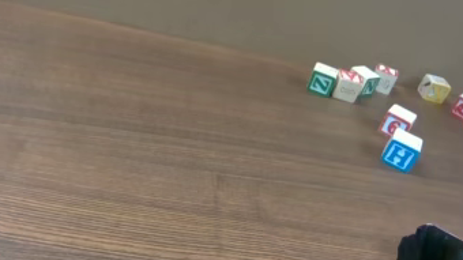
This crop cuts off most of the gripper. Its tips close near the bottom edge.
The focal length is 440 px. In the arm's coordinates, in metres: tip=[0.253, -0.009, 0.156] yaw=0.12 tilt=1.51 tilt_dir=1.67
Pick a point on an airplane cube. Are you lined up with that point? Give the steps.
Airplane cube: at (402, 153)
Spot straight below the gripper: below the picture
Gap right in the picture: about 0.256 m
Gap up in the picture: about 0.301 m
Picture right, in the arm's axes = (cos(yaw), sin(yaw)) = (cos(0.12), sin(0.12)) = (0.993, 0.120)
Picture up, in the arm's axes = (-sin(yaw), cos(yaw)) = (-0.120, 0.993)
Move = gap right * picture right + gap up * picture up = 0.256 * (0.993, 0.120) + 0.301 * (-0.120, 0.993) = (0.218, 0.330) m
New position = tip + move = (0.253, -0.009) + (0.218, 0.330) = (0.471, 0.321) m
Length of the move = sqrt(0.218^2 + 0.330^2) = 0.396 m
Lined up (within 0.02 m)? 0.396 >= 0.02, so no
